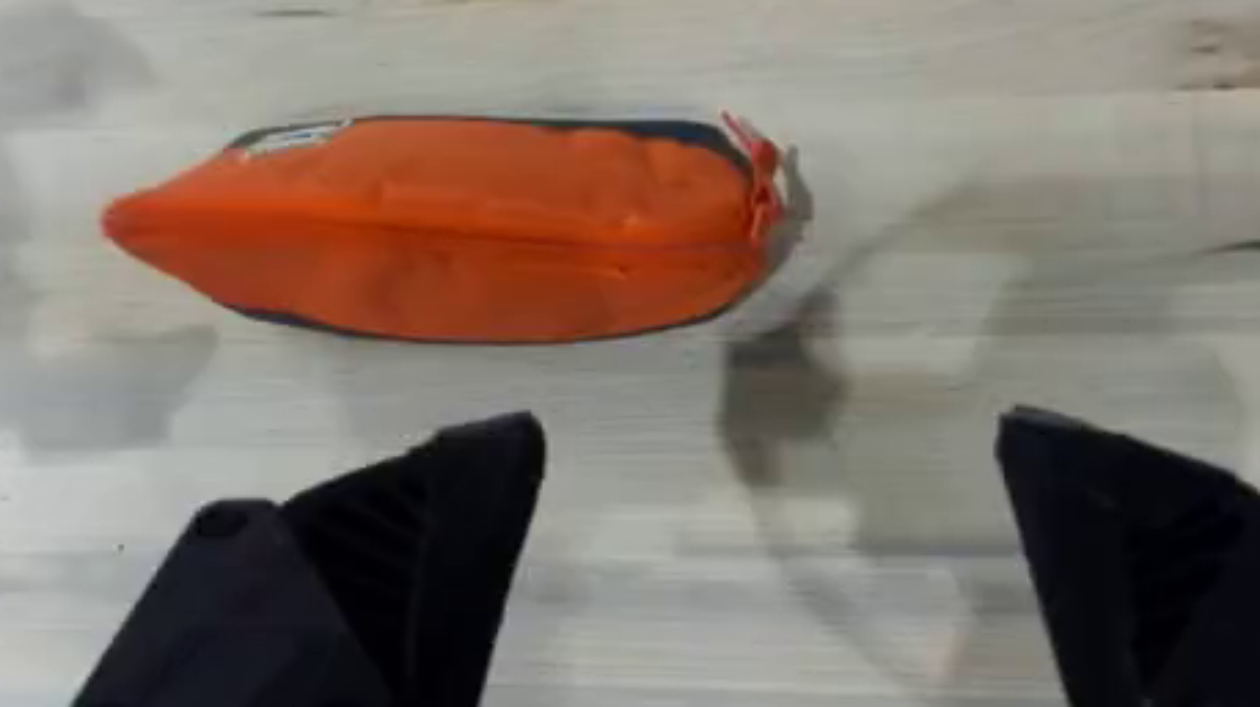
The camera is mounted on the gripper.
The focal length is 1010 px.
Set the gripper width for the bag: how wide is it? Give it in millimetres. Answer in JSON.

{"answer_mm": 80}

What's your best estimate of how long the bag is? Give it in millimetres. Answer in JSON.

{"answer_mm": 223}

